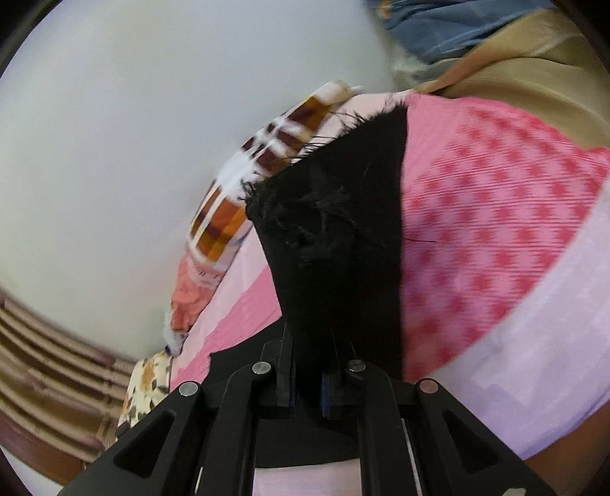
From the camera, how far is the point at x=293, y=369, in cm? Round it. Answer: 8
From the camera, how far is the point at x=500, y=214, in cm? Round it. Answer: 13
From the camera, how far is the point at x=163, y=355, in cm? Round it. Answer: 81
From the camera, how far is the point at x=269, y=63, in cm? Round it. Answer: 47
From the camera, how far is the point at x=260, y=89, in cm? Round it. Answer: 51
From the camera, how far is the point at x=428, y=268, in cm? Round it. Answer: 17
